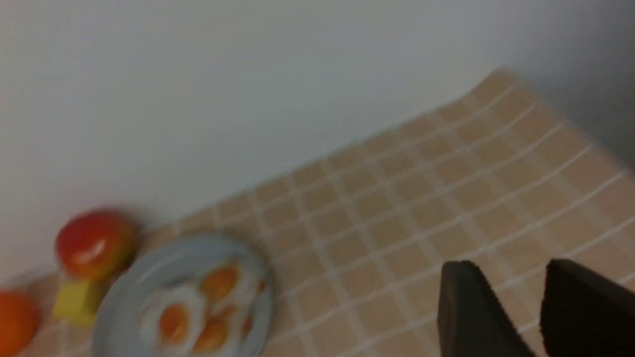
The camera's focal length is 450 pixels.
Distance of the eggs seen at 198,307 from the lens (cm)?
45.1
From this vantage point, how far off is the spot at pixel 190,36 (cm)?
40.9
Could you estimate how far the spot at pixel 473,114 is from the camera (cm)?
53.5
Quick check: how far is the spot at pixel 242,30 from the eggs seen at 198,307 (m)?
0.271
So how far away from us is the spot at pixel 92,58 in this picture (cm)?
39.9
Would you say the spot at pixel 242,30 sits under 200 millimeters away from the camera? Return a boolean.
false
